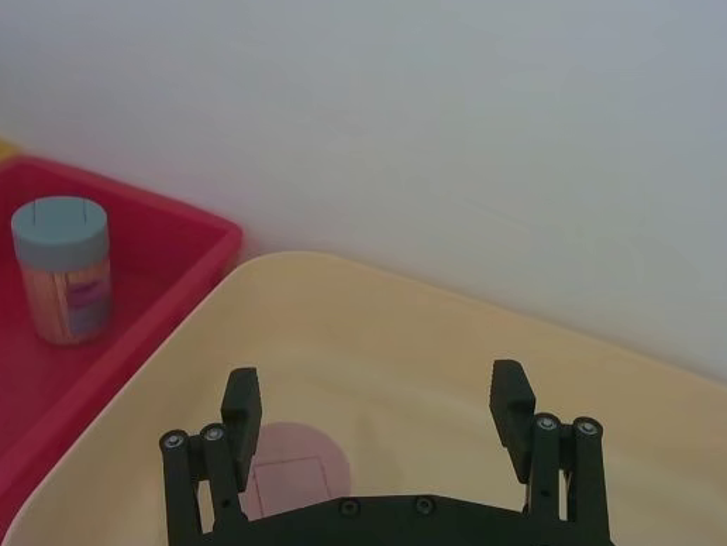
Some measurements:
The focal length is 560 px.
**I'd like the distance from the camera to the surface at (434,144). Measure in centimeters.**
30.6 cm

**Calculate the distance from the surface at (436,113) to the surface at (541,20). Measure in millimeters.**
68 mm

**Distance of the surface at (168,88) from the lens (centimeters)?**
33.8 cm

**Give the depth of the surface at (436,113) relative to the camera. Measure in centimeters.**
29.6 cm

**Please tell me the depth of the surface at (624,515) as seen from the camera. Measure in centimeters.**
31.6 cm

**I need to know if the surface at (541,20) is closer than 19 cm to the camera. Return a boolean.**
False

